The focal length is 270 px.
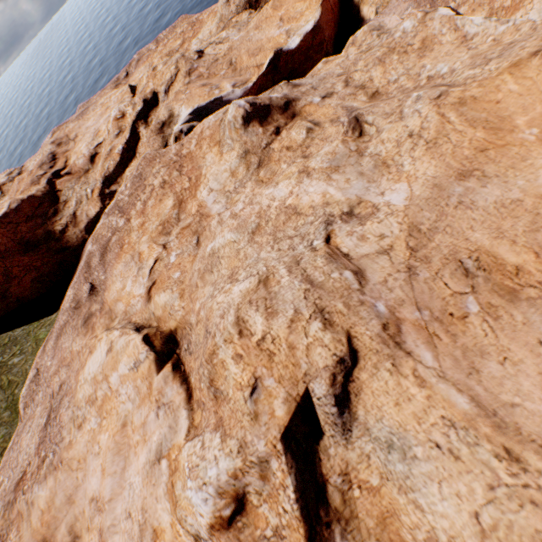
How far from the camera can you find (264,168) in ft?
67.8

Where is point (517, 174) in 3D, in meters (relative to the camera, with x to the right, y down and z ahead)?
(10.39, -4.06, 11.45)

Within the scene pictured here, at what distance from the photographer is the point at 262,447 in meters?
10.6

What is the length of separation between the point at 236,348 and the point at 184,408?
15.8ft

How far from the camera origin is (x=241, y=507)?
34.5 ft

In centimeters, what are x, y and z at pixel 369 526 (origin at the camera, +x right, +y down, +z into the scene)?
(354, 916, 973)

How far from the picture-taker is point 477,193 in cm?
1195

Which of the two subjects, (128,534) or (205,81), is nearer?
(128,534)

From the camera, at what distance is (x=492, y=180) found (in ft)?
38.8

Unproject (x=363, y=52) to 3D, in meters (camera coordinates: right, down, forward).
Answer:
(7.74, -18.19, 22.61)

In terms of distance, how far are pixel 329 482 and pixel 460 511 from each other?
4.22 m

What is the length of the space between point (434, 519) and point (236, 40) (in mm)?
47673

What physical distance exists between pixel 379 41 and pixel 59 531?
126 feet

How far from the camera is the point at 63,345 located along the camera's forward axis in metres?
20.3

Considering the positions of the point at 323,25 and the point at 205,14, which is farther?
the point at 205,14

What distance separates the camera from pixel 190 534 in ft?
37.4

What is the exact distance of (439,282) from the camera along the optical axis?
449 inches

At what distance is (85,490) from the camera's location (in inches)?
560

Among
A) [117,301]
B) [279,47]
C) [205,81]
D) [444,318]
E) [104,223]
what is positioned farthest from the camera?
[205,81]

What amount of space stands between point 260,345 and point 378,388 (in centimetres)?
502

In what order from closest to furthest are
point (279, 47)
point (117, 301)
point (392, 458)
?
point (392, 458) < point (117, 301) < point (279, 47)

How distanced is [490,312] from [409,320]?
2990 millimetres

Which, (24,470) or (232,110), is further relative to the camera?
(232,110)
